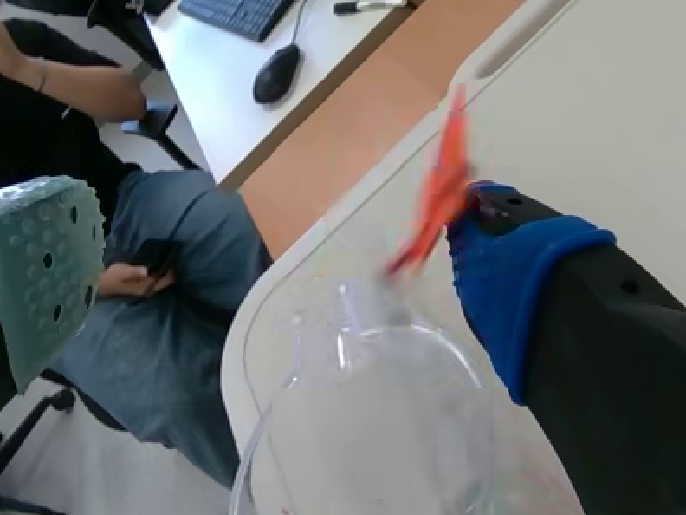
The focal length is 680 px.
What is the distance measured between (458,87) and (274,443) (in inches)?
9.00

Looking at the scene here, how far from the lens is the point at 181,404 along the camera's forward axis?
1132 millimetres

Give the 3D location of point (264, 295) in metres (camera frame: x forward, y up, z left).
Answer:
(0.394, -0.021, 0.045)

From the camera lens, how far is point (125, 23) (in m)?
2.312

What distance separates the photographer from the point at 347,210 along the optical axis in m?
0.384

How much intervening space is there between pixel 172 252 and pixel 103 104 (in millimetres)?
335

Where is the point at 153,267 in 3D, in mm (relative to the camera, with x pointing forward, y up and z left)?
(1190, -17, 332)

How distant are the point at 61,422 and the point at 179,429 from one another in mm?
1218

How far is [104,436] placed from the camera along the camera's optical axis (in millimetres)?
1991

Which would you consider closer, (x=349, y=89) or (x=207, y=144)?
(x=349, y=89)

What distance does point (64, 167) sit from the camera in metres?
1.300

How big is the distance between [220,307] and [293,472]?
3.260 ft

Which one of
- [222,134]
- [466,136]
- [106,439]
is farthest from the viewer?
[106,439]

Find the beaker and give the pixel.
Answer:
[361,474]

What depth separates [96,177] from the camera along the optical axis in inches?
53.07

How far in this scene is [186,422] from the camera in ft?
3.746

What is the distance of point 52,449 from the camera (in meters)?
2.126

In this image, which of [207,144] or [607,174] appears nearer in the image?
[607,174]
